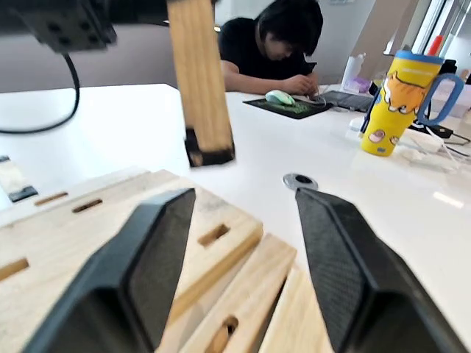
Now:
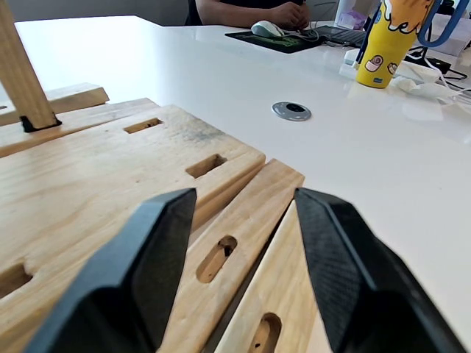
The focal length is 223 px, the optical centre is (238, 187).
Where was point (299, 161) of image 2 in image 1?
hidden
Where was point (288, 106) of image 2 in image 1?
[297, 177]
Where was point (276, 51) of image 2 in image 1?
[287, 118]
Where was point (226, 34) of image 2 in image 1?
[243, 102]
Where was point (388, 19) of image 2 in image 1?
[388, 102]
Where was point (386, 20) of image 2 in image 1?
[386, 102]
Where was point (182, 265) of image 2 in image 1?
on the gripper
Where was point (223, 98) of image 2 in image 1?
[237, 166]
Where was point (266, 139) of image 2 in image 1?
[273, 209]
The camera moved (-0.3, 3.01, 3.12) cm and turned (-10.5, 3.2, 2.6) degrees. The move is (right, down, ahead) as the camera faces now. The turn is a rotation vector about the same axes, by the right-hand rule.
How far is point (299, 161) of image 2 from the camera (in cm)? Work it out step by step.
Match in image 1: hidden, so can't triangulate
Depth by eye ~ 23.9 cm
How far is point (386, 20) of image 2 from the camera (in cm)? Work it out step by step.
Match in image 1: (386, 102)
Lens distortion: small
With the camera's turn undone = (386, 102) rotated by (10.5, -3.2, -2.6) degrees = (376, 48)
Shift in y = 48 - 20 = 28 px
Pixels from centre = 48 - 187 = -139 px
Depth = (focal length * move down - pixels from centre * move ahead) / shift = (223 * 3.01 - (-139) * 3.12) / 28 = (671.23 - (-433.68)) / 28 = 1104.91 / 28 = 39.5 cm
